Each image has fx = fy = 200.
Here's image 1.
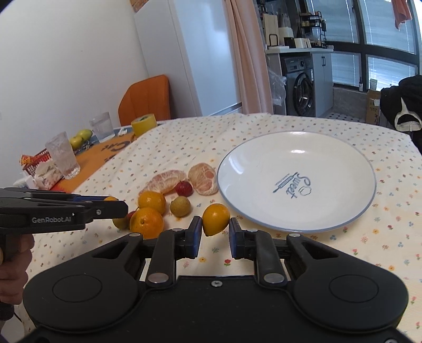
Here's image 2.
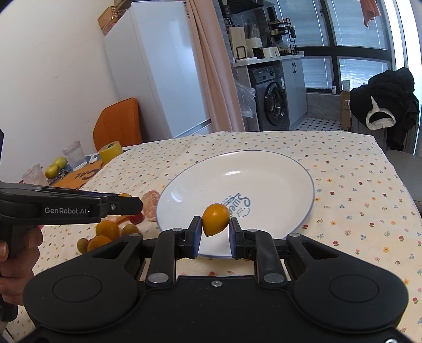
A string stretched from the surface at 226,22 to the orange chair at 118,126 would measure 1226 mm.
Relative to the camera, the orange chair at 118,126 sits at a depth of 1158 mm.
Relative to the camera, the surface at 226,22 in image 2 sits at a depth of 1301 mm.
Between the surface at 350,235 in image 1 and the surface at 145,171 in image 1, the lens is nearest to the surface at 350,235 in image 1.
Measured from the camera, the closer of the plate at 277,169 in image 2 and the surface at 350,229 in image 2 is the surface at 350,229 in image 2.
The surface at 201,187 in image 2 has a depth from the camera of 316 mm.
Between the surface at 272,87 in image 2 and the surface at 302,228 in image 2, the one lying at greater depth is the surface at 272,87 in image 2.
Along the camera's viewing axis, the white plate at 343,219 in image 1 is 158 mm out.
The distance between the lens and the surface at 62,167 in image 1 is 431 mm.
